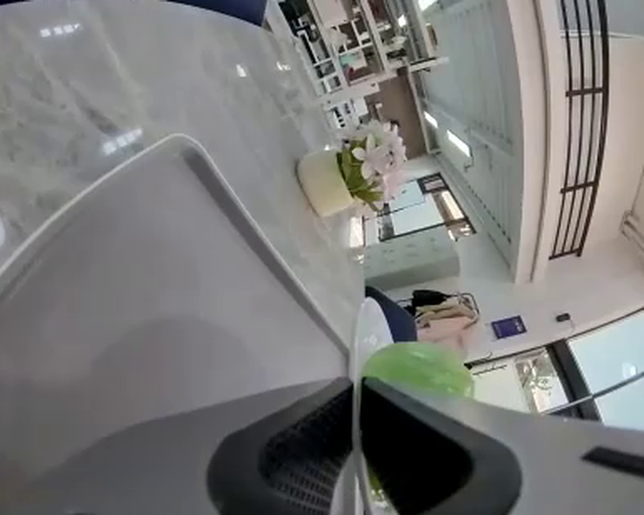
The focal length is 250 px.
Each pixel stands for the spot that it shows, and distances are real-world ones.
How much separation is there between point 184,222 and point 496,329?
391.2 centimetres

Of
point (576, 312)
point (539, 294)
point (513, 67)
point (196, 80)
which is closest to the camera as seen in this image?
point (196, 80)

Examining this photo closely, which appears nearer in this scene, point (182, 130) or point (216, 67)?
point (182, 130)

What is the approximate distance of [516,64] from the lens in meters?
1.543

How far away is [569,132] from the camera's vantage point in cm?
191.7

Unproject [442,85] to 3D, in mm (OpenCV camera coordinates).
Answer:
(2216, -3315, 3921)

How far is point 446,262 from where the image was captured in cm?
378.6

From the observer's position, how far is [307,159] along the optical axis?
45.4cm

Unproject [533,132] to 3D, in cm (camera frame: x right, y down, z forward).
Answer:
(210.6, -130.3, 189.0)

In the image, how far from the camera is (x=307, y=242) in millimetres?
426

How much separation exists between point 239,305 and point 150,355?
9.1cm

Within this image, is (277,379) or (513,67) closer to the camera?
(277,379)

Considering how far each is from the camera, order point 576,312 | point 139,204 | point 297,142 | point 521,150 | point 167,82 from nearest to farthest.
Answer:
point 139,204 < point 167,82 < point 297,142 < point 521,150 < point 576,312

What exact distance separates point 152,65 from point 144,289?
0.702 ft

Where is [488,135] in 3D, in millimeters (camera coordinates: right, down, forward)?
(2405, -1832, 3036)

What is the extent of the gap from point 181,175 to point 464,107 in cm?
487.4

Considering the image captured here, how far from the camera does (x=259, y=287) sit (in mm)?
252

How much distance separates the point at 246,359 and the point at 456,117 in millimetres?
5267

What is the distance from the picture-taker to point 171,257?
171 mm

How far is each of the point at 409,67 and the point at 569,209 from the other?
9.730 ft

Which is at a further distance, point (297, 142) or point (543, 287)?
point (543, 287)

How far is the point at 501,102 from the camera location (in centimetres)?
232.1

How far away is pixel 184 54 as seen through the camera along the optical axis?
22.9 cm
